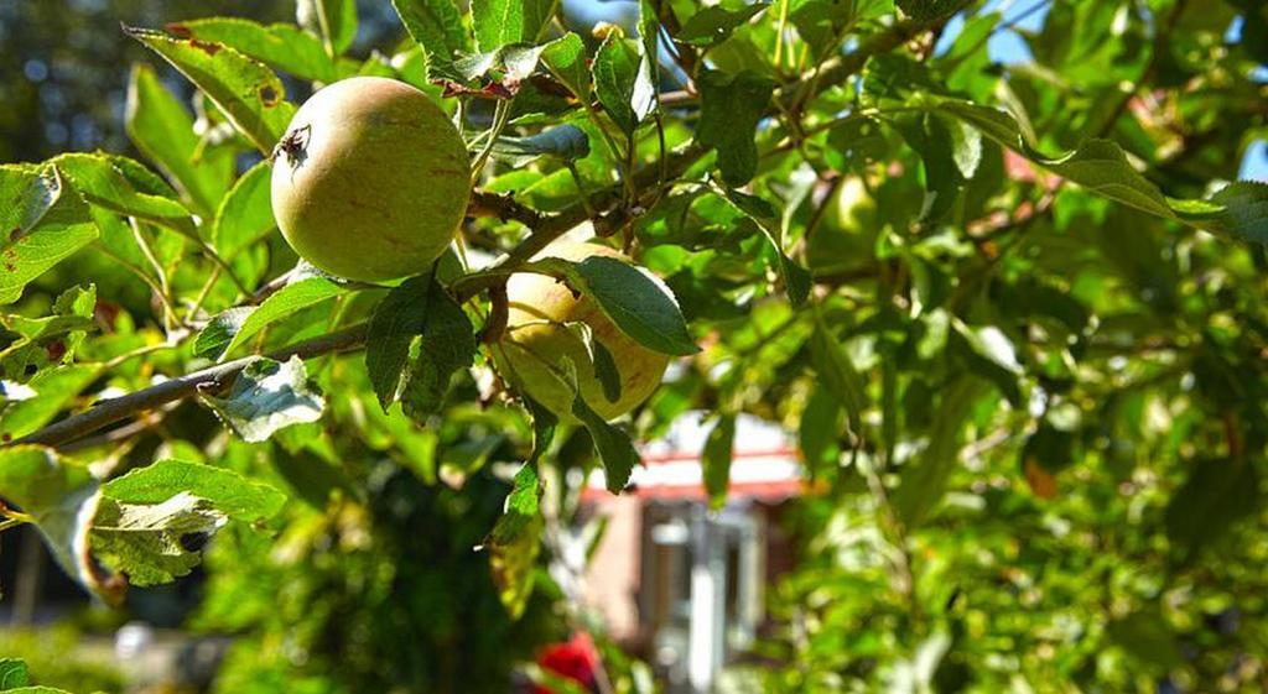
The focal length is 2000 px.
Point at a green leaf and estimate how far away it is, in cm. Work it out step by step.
Position in the image: (197, 485)
Edge pixels: (102, 485), (285, 499)
Apparent size = sqrt((285 - 102)^2 + (499 - 485)^2) = 184 px
Physical size ≈ 6.2 cm
Depth = focal length * physical size / apparent size = 2000 * 6.2 / 184 = 67.4 cm
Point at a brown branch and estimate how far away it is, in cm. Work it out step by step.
Position in the image: (473, 280)
Edge pixels: (4, 444), (923, 27)
Apparent size = sqrt((923 - 4)^2 + (444 - 27)^2) = 1009 px
Physical size ≈ 37.7 cm
Depth = focal length * physical size / apparent size = 2000 * 37.7 / 1009 = 74.7 cm
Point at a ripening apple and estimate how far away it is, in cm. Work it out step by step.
Position in the image: (369, 178)
Edge pixels: (367, 280), (374, 77)
Apparent size = sqrt((374 - 367)^2 + (280 - 77)^2) = 203 px
Physical size ≈ 6.9 cm
Depth = focal length * physical size / apparent size = 2000 * 6.9 / 203 = 68.0 cm
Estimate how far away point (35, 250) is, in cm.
67.8
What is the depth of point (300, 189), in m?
0.682
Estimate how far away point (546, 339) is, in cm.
75.5
